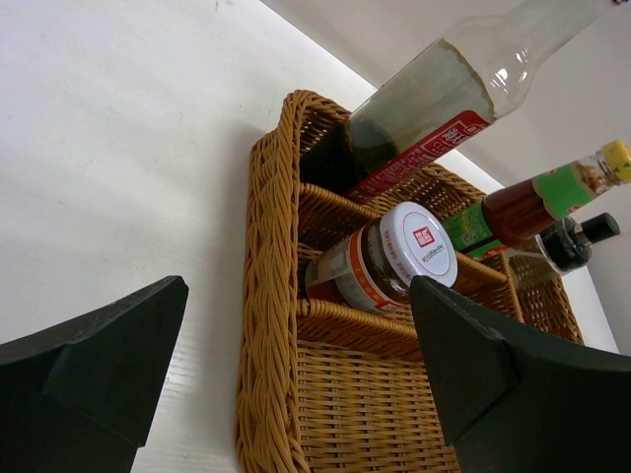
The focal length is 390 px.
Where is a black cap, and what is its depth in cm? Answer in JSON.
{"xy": [601, 227], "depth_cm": 36.9}
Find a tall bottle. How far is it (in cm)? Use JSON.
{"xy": [469, 79], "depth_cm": 22.0}
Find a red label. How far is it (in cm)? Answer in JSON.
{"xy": [467, 123], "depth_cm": 23.0}
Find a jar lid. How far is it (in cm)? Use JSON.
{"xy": [417, 243], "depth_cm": 23.6}
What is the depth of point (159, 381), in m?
0.126
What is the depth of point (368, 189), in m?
0.290
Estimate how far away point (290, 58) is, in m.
0.433
